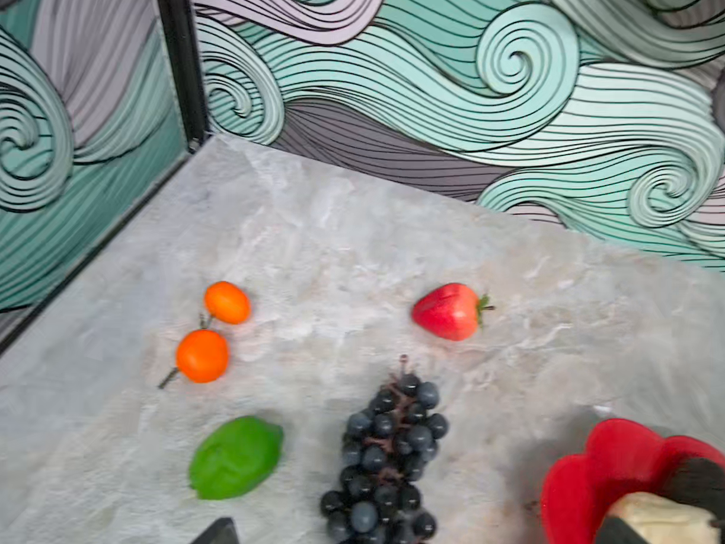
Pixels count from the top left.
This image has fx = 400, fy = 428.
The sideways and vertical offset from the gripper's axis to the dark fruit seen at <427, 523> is 0.7 centimetres right and 19.2 centimetres down.
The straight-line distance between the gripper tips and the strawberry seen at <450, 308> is 32.4 centimetres.
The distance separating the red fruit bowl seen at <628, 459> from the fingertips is 33.4 centimetres.
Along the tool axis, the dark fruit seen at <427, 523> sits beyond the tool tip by 14.0 centimetres.
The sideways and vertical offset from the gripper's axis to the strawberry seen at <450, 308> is 3.4 centimetres right and 10.4 centimetres down.
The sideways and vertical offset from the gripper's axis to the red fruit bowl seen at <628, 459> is 19.0 centimetres right and 19.1 centimetres down.
